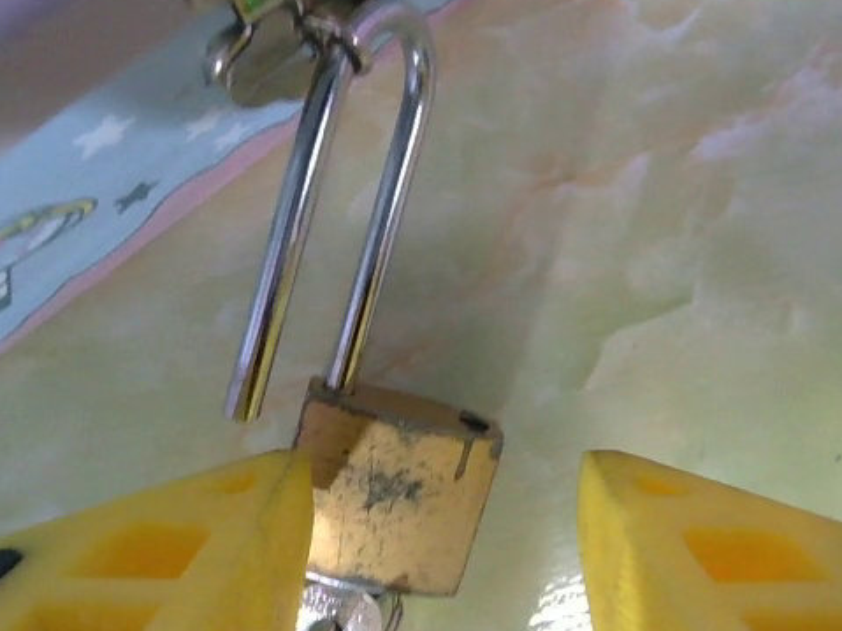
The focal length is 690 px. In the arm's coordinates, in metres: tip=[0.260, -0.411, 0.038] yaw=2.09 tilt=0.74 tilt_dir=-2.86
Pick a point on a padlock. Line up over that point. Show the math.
Padlock: at (399, 487)
Where the gripper would land: (439, 439)
Error right in the image: about -0.005 m
Error up in the image: about -0.006 m
Image right, in the arm's axes = (cos(yaw), sin(yaw)) = (cos(2.09), sin(2.09)) = (-0.496, 0.868)
Image up, in the arm's axes = (-sin(yaw), cos(yaw)) = (-0.868, -0.496)
Move = error right * image right + error up * image up = -0.005 * (-0.496, 0.868) + (-0.006) * (-0.868, -0.496) = (0.008, -0.001) m
Goal = tip + move = (0.260, -0.411) + (0.008, -0.001) = (0.268, -0.412) m
Length of the move = sqrt(0.008^2 + (-0.001)^2) = 0.008 m
Lined up before the move (within 0.02 m)? 0.008 < 0.02, so yes
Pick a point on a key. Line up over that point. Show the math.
Key: at (345, 619)
Where the gripper would land: (439, 439)
Error right in the image: about -0.011 m
Error up in the image: about -0.029 m
Image right, in the arm's axes = (cos(yaw), sin(yaw)) = (cos(2.09), sin(2.09)) = (-0.496, 0.868)
Image up, in the arm's axes = (-sin(yaw), cos(yaw)) = (-0.868, -0.496)
Move = error right * image right + error up * image up = -0.011 * (-0.496, 0.868) + (-0.029) * (-0.868, -0.496) = (0.031, 0.005) m
Goal = tip + move = (0.260, -0.411) + (0.031, 0.005) = (0.291, -0.406) m
Length of the move = sqrt(0.031^2 + 0.005^2) = 0.031 m
Lined up before the move (within 0.02 m)? 0.031 >= 0.02, so no
